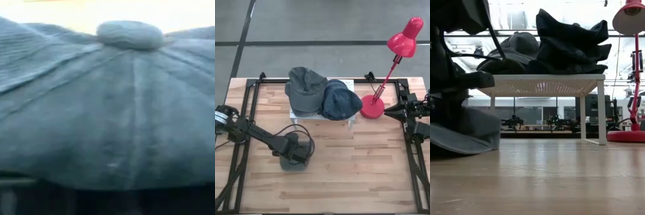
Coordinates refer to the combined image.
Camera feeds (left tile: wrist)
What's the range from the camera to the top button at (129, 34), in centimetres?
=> The top button at (129, 34) sits 7.7 centimetres from the camera.
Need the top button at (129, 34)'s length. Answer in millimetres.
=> The longest side of the top button at (129, 34) is approximately 25 millimetres.
